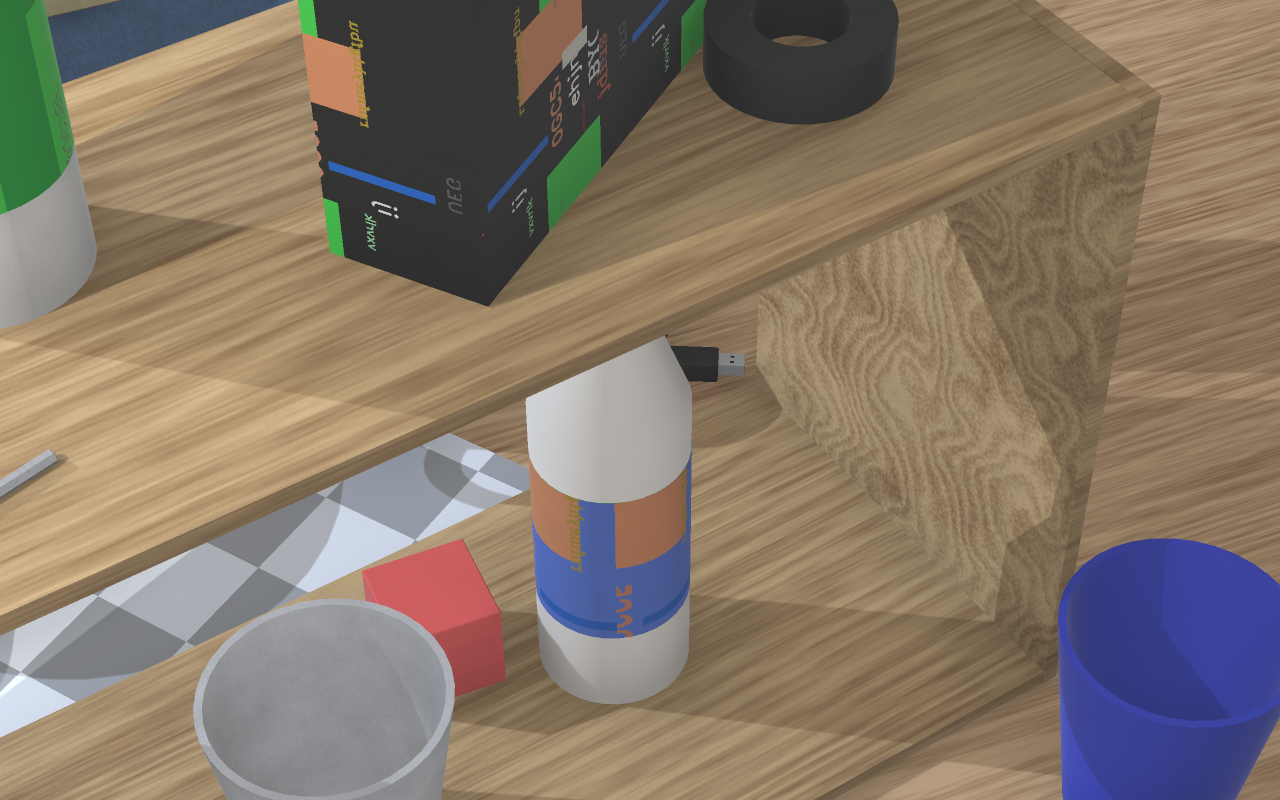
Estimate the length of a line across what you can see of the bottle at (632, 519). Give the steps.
Actual size ≈ 5.8 cm
Edge pixels: (532, 519), (690, 519)
Apparent size = 690 - 532 = 158 px
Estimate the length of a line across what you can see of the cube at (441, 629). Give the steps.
Actual size ≈ 5.7 cm
Edge pixels: (415, 554), (463, 693)
Apparent size = √((463 - 415)² + (693 - 554)²) = 147 px
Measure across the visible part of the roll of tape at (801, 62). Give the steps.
Actual size ≈ 5.9 cm
Edge pixels: (703, 62), (894, 62)
Apparent size = 894 - 703 = 191 px
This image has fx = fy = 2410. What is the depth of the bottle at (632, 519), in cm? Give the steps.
Distance = focal length × actual size / apparent size = 2410 × 5.8 / 158 = 88.5 cm
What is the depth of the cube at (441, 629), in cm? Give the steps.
Distance = focal length × actual size / apparent size = 2410 × 5.7 / 147 = 93.4 cm
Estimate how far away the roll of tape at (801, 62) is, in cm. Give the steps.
Distance = focal length × actual size / apparent size = 2410 × 5.9 / 191 = 74.4 cm
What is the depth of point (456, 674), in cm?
93.4
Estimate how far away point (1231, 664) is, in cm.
89.2
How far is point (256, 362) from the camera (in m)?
0.672
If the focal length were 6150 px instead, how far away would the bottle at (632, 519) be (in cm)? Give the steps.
Distance = focal length × actual size / apparent size = 6150 × 5.8 / 158 = 225.8 cm
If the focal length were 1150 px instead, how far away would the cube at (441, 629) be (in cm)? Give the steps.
Distance = focal length × actual size / apparent size = 1150 × 5.7 / 147 = 44.6 cm
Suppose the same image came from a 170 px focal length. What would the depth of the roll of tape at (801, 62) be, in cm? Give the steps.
Distance = focal length × actual size / apparent size = 170 × 5.9 / 191 = 5.3 cm
